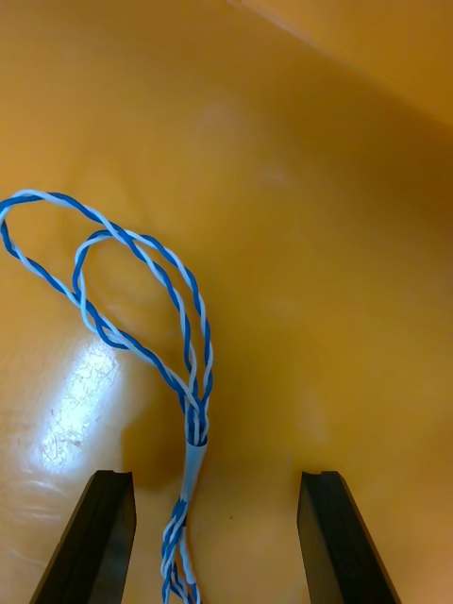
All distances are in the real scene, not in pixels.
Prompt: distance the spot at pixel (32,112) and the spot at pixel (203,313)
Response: About 6.2cm, straight-line.

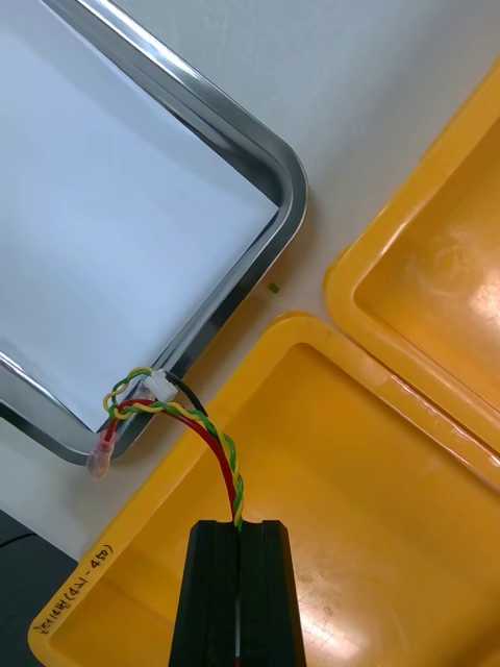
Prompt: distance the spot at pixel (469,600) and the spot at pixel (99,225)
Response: About 40.7cm, straight-line.

